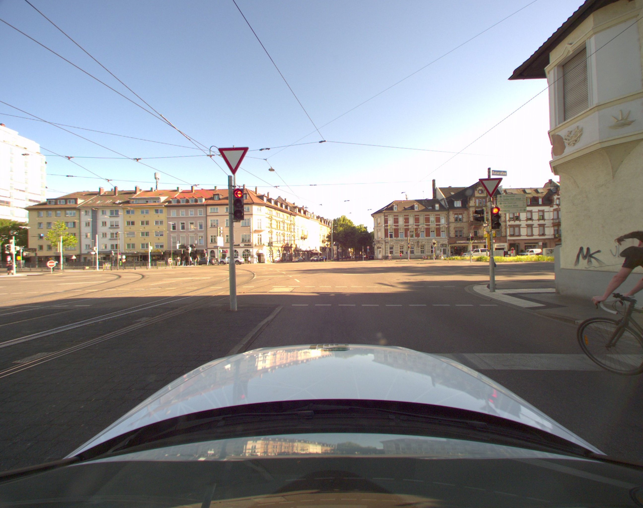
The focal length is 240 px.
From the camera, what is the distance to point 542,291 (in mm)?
8295

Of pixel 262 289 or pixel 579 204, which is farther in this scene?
pixel 262 289

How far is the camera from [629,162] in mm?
5774

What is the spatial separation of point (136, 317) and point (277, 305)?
3.30 m

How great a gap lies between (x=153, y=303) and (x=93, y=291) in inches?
229

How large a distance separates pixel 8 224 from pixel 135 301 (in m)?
101

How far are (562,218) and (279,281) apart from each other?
11662 millimetres

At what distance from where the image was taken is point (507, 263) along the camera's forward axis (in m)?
25.3

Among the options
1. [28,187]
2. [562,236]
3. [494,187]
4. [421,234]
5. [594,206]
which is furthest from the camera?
[28,187]

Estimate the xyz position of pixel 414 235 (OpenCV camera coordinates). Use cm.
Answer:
(2118, -407, 5753)

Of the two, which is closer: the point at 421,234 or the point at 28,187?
the point at 421,234

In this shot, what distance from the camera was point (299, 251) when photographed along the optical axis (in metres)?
79.4

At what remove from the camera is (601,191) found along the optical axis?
21.0ft

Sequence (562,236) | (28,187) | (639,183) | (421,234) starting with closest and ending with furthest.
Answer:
(639,183)
(562,236)
(421,234)
(28,187)

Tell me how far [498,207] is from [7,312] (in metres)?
15.8

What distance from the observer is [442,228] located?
57.3 metres

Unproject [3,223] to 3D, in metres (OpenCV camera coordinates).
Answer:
(-88.01, -7.95, 65.74)

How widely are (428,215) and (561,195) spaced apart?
5322cm

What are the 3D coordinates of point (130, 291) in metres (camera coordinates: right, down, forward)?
(-8.62, 1.67, 10.58)

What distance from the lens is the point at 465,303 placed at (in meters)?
7.16

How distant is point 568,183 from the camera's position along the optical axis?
7.28m

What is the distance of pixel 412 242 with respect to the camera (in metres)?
57.2
